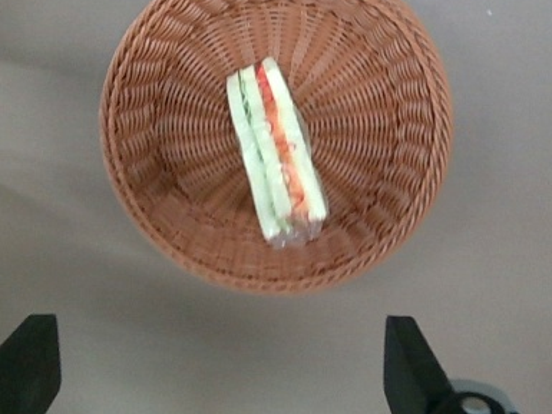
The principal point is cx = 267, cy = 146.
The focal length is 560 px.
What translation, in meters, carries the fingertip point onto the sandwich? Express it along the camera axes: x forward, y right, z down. (0.268, 0.020, -0.045)
